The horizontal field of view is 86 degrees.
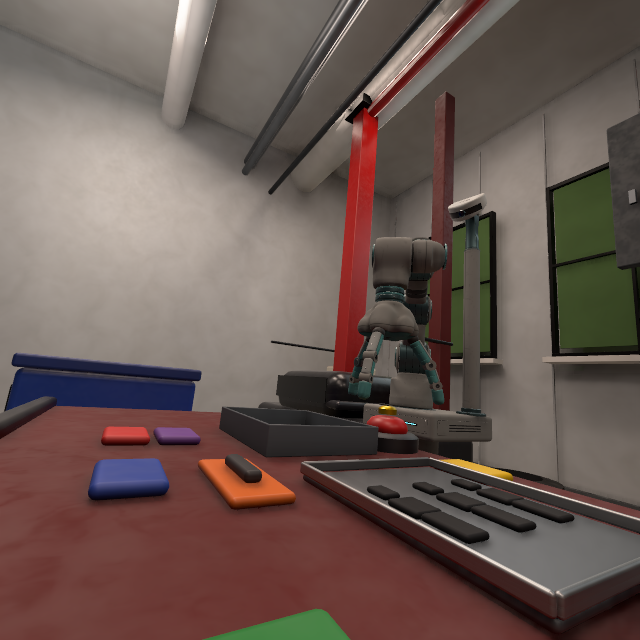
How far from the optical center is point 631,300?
2844 millimetres

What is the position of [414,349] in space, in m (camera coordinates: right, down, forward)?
(0.190, 0.059, 0.686)

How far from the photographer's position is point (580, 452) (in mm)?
3073

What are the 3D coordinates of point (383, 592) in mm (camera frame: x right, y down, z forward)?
(34, 146, 183)

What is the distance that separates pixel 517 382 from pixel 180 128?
506.6cm

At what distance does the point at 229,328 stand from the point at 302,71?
291.7cm

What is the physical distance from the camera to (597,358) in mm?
2891

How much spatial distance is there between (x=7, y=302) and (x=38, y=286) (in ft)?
0.950

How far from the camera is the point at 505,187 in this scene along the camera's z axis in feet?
13.746

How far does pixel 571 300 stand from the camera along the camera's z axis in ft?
10.607

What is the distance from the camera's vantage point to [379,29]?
3.282m

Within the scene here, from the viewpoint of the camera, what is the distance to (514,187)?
13.402ft

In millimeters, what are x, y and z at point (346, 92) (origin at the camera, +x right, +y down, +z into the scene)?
(312, -2674, 4016)

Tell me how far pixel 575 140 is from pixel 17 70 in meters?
5.908

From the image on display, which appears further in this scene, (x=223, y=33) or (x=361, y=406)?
(x=223, y=33)

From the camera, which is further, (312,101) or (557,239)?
(312,101)

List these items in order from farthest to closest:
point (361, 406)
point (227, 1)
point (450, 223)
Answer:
point (227, 1)
point (450, 223)
point (361, 406)

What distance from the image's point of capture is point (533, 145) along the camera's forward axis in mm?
3967

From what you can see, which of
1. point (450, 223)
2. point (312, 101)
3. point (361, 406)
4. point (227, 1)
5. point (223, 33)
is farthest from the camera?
point (312, 101)

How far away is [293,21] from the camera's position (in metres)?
3.281

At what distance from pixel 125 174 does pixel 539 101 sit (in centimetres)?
485.5

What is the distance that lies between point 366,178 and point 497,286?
2021mm
